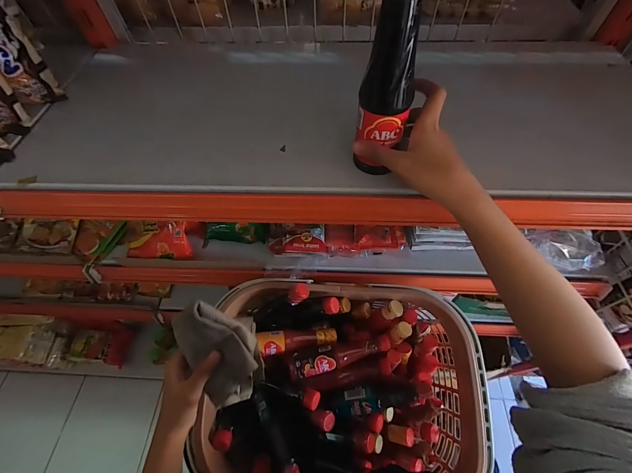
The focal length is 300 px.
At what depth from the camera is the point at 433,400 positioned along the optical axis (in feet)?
1.615

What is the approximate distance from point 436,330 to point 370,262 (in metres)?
0.164

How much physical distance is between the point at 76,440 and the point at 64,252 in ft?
2.953

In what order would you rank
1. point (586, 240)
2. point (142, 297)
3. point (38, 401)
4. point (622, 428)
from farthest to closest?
point (38, 401) → point (142, 297) → point (586, 240) → point (622, 428)

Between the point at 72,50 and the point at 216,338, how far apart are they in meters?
0.657

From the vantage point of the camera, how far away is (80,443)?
101.3cm

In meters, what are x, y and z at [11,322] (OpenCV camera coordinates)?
(-0.924, 0.263, 0.908)

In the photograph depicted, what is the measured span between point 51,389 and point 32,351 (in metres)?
0.433

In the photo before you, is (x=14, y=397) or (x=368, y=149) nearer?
(x=368, y=149)

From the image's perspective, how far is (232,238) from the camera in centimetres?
53.6

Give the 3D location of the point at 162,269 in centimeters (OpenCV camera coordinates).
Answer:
(-28.2, 6.0, 54.9)

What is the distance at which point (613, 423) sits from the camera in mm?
218

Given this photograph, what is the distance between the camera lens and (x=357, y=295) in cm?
52.2

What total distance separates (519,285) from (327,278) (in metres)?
0.287

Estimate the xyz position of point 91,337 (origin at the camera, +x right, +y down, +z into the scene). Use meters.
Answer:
(-0.759, 0.340, 1.009)

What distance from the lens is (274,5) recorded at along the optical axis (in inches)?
23.92

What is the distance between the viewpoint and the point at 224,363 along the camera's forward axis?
351mm

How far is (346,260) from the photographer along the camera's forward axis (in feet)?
1.704

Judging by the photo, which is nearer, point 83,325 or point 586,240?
point 586,240

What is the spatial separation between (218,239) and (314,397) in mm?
303

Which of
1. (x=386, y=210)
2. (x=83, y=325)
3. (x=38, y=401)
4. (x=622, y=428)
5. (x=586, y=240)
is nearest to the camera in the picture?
(x=622, y=428)

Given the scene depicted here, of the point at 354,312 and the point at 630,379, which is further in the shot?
the point at 354,312

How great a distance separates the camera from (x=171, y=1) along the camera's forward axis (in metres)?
0.512
